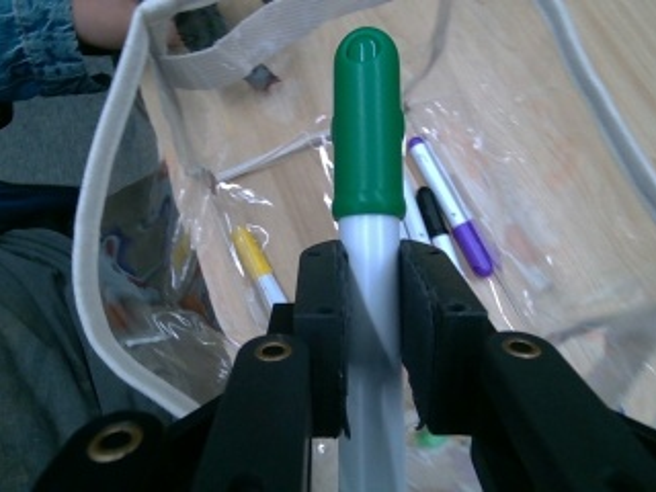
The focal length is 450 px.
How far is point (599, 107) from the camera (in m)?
0.176
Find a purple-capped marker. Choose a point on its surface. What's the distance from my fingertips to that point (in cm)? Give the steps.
Where the fingertips would meet: at (366, 271), depth ≈ 11.2 cm
Purple-capped marker: at (435, 177), depth ≈ 37.8 cm
Forward = object depth - fingertip depth = 37.8 - 11.2 = 26.6 cm
Right of the fingertips ≈ 8.0 cm
Down from the fingertips ≈ -6.4 cm
Straight-line distance = √(forward² + right² + down²) = √(26.6² + 8.0² + (-6.4)²) = 28.5 cm
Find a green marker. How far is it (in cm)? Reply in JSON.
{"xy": [365, 117], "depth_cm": 12.4}
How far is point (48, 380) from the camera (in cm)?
31.3
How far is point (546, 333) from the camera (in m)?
0.355
